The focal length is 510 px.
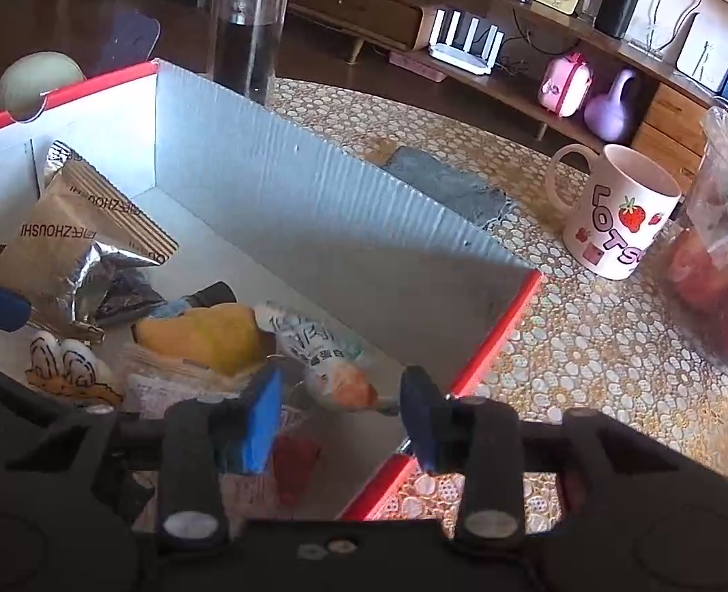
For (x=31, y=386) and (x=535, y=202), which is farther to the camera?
(x=535, y=202)

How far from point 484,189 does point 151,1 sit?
2.499m

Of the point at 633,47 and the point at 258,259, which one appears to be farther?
the point at 633,47

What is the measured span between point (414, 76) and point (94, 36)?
4.562 ft

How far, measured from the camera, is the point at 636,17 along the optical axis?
1.456 m

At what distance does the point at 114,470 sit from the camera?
73 mm

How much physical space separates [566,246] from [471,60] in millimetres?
1526

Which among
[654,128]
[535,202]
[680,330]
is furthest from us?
[654,128]

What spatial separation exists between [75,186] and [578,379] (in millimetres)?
336

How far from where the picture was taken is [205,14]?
2058 millimetres

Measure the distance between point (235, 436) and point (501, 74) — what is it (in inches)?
75.87

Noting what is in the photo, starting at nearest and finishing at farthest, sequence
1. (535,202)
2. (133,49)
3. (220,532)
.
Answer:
(220,532), (133,49), (535,202)

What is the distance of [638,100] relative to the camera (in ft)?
4.591

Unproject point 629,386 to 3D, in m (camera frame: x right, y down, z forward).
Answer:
(0.193, 0.068, 0.331)

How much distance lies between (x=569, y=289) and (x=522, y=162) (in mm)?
199

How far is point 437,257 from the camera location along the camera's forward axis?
245 millimetres

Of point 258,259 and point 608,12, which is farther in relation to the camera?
point 608,12

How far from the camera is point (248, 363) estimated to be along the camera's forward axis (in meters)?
0.235

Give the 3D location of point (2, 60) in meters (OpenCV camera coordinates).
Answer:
(-1.458, -0.926, 1.505)

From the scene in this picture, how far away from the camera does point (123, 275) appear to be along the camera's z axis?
265 mm

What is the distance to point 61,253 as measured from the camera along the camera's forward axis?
21.8cm

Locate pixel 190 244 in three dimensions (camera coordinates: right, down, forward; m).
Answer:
(-0.117, -0.034, 0.330)

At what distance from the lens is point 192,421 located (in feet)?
0.280
